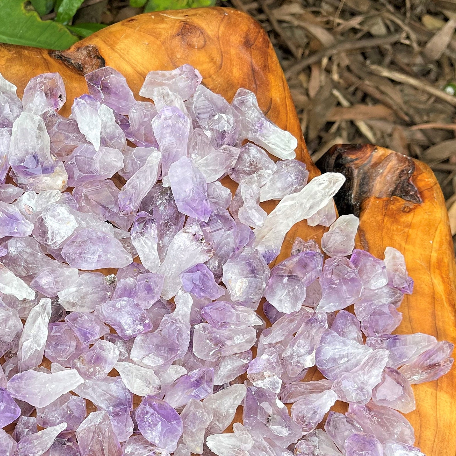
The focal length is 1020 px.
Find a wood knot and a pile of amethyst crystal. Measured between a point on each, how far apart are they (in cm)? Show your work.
Wood knot: at (371, 176), depth ~ 44.1 cm
Pile of amethyst crystal: at (110, 357), depth ~ 39.8 cm
Offset across the image ~ 13.6 cm
Depth offset = 44.1 - 39.8 = 4.3 cm
Total distance = sqrt(offset across the image**2 + depth offset**2) = sqrt(13.6**2 + 4.3**2) = 14.3 cm
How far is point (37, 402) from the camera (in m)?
0.39
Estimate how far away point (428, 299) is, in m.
0.43
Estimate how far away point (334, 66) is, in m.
0.59
